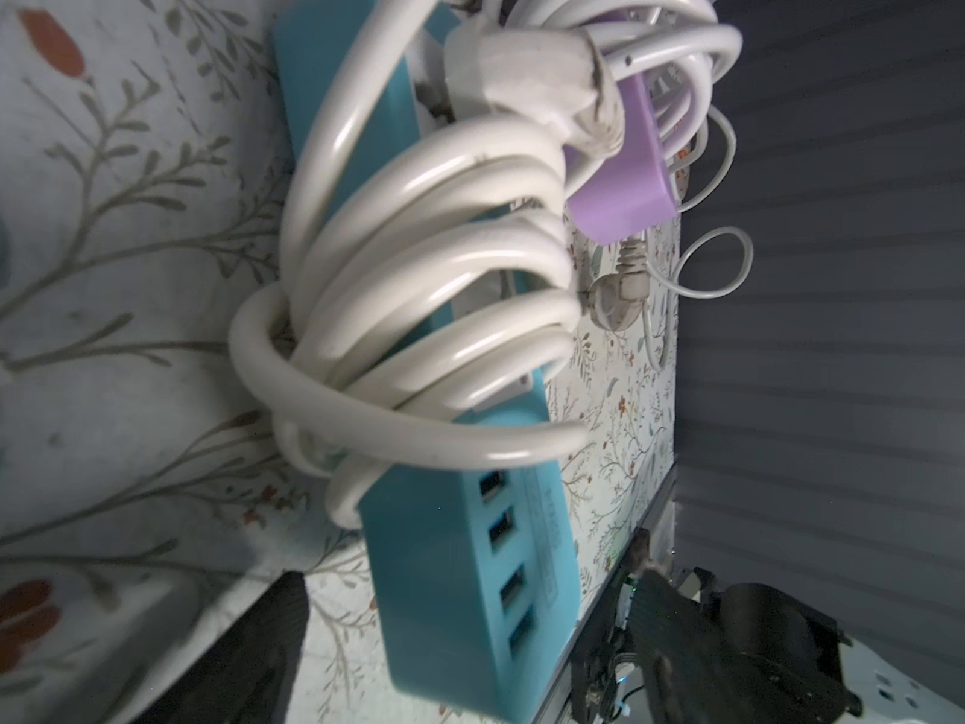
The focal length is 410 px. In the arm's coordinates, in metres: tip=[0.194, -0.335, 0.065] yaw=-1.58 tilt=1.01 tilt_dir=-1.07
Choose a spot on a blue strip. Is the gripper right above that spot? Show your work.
Blue strip: at (452, 595)
Where the gripper would land: (468, 591)
Offset right in the image ≈ -0.013 m
Offset up in the image ≈ 0.008 m
Image right, in the arm's axes = (cos(yaw), sin(yaw)) = (cos(-1.58), sin(-1.58)) = (-0.009, -1.000)
Image up, in the arm's axes = (-sin(yaw), cos(yaw)) = (1.000, -0.009)
Move = offset right × image right + offset up × image up = -0.013 × (-0.009, -1.000) + 0.008 × (1.000, -0.009) = (0.008, 0.013) m
Target = tip + move = (0.194, -0.335) + (0.008, 0.013) = (0.202, -0.322) m
Length of the move = √(0.008² + 0.013²) = 0.015 m
Lined up (within 0.02 m)? 0.015 < 0.02, so yes
